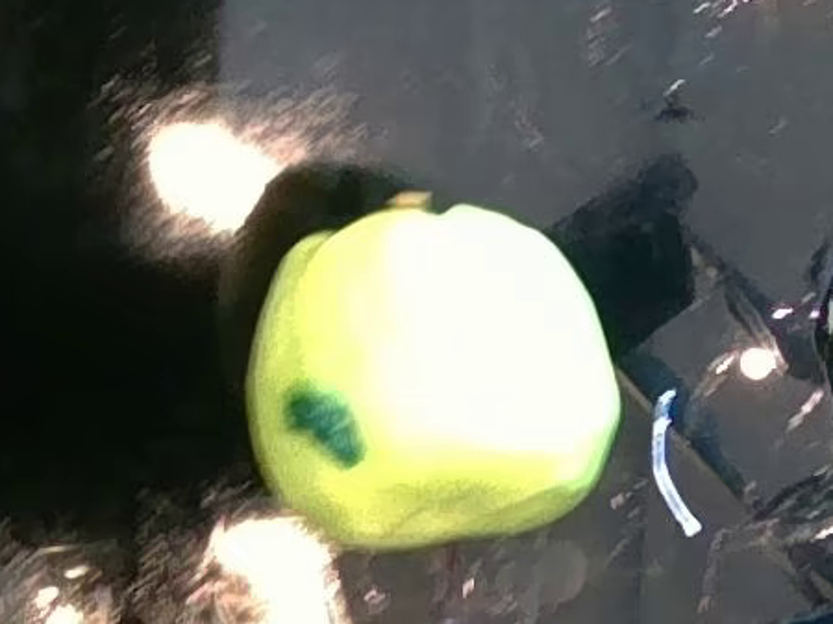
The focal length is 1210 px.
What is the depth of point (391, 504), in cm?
10.5
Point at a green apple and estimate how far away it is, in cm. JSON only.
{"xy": [432, 371], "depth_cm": 10.1}
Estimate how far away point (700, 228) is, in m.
0.139
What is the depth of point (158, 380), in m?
0.133
